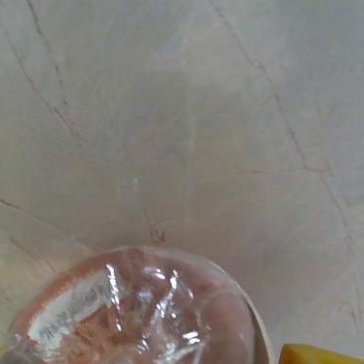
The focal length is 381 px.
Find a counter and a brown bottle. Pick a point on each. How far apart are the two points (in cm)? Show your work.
Counter: pixel (227, 105), depth ≈ 7.9 cm
Brown bottle: pixel (121, 327), depth ≈ 7.4 cm
Difference in the image plane ≈ 5.0 cm
Depth difference = 7.9 - 7.4 = 0.5 cm
Distance = √(difference in the image plane² + depth difference²) = √(5.0² + 0.5²) = 5.0 cm
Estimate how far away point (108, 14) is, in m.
0.068
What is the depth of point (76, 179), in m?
0.084
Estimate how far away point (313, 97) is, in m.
0.081
